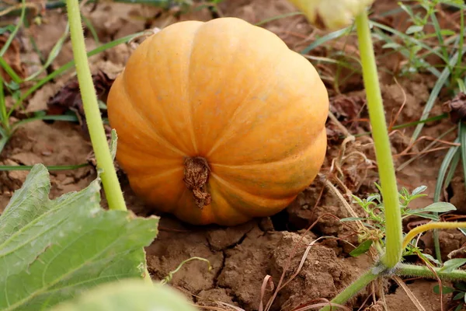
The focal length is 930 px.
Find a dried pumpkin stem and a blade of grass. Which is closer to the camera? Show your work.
Dried pumpkin stem: at (197, 179), depth ≈ 92.2 cm
Blade of grass: at (71, 65), depth ≈ 108.7 cm
Depths: 92.2 < 108.7
Answer: dried pumpkin stem
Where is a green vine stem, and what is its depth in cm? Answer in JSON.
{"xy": [381, 144], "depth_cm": 74.3}
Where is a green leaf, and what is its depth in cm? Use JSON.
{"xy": [438, 207], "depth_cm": 83.5}
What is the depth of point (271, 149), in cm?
91.6
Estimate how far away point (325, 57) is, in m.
1.251
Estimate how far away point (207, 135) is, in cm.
91.4
